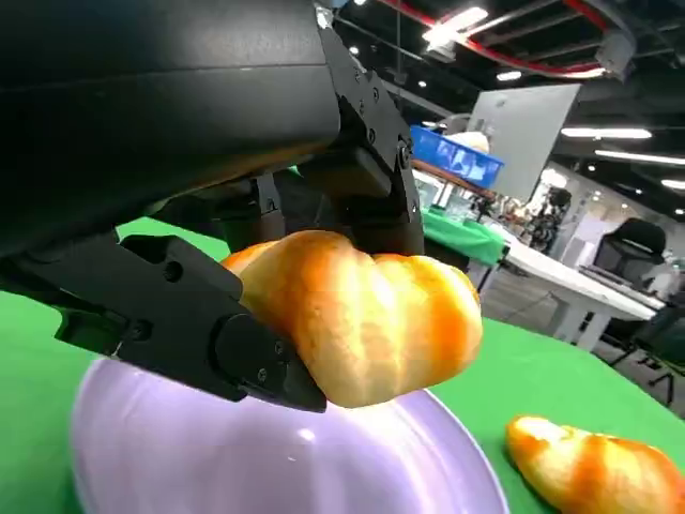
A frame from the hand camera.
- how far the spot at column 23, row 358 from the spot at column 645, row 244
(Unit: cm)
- 340.1 cm.
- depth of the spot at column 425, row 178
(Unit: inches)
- 38.7 in.
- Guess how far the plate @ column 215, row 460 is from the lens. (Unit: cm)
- 18.3 cm.
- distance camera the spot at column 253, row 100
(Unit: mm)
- 70 mm.
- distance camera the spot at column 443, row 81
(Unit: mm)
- 6075 mm.
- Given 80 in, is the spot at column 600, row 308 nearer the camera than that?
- Yes.
